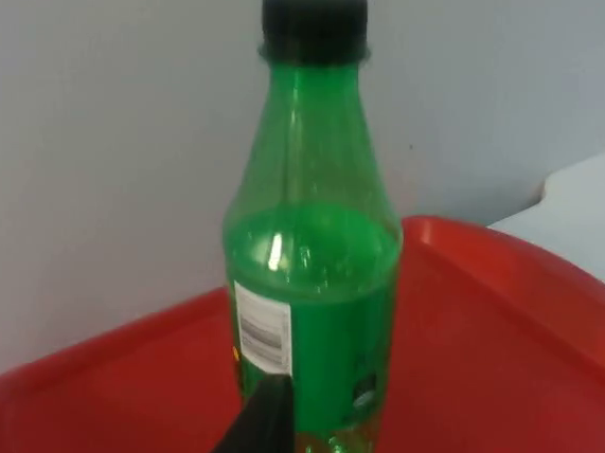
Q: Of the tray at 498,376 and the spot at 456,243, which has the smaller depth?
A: The tray at 498,376.
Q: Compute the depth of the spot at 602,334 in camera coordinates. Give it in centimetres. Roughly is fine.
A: Around 41 centimetres.
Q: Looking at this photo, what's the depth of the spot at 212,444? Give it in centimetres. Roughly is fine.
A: Around 35 centimetres.
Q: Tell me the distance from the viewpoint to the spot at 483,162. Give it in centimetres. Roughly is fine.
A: Around 54 centimetres.
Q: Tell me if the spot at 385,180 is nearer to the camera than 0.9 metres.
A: Yes.
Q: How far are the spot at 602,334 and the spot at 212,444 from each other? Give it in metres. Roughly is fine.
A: Around 0.25 metres.
